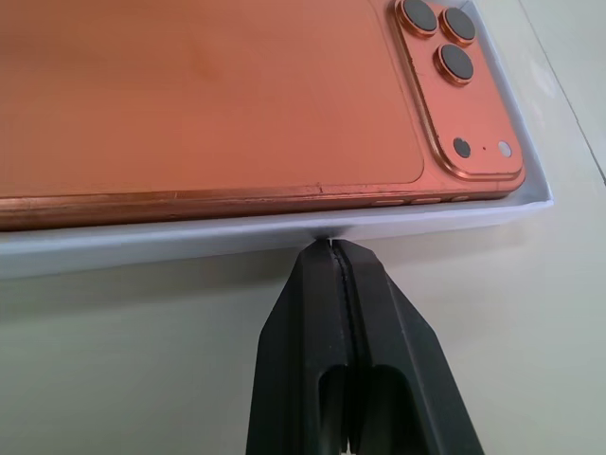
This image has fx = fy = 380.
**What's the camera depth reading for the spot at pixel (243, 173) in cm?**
8.0

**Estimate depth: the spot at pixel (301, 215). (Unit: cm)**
8.7

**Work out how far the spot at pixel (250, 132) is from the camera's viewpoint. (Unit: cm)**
8.6

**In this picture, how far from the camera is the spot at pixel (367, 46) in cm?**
11.6

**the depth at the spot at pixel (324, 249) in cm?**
8.0

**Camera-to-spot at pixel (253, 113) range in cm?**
8.8

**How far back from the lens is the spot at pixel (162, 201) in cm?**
7.0

